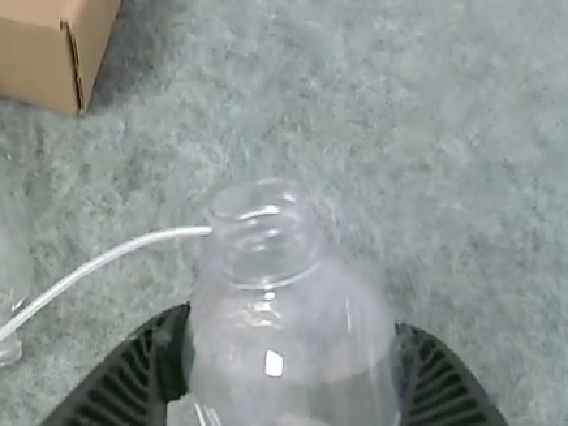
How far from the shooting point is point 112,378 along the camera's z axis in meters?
0.11

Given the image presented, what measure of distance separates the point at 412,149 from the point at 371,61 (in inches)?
2.01

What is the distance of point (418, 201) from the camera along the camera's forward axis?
27.1 centimetres

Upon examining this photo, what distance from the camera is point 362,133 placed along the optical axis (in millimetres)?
279

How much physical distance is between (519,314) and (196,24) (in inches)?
7.87

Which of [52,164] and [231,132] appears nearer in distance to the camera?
[52,164]

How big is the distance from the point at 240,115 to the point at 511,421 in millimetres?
175

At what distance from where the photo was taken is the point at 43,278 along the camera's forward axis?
8.61 inches

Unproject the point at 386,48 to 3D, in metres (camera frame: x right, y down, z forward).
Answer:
(0.052, -0.084, 0.305)

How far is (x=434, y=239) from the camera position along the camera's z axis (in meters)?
0.27

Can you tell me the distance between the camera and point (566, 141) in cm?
31.0

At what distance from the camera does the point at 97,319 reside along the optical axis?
0.22 meters

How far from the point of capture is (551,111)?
0.32m

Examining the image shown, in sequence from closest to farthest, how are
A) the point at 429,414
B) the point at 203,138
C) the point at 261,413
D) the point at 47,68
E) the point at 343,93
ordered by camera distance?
1. the point at 429,414
2. the point at 261,413
3. the point at 47,68
4. the point at 203,138
5. the point at 343,93

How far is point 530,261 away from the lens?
274mm

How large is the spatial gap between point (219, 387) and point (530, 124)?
24.7 cm

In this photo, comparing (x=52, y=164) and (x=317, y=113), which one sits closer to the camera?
(x=52, y=164)

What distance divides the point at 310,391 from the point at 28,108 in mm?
182

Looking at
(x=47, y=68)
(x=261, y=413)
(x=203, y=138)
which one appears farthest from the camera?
(x=203, y=138)

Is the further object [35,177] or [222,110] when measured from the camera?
[222,110]

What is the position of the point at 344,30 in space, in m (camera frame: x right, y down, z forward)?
(0.031, -0.092, 0.303)

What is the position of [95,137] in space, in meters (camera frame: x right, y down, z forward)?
(-0.078, -0.031, 0.246)

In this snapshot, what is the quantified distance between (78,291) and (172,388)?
11.5 centimetres
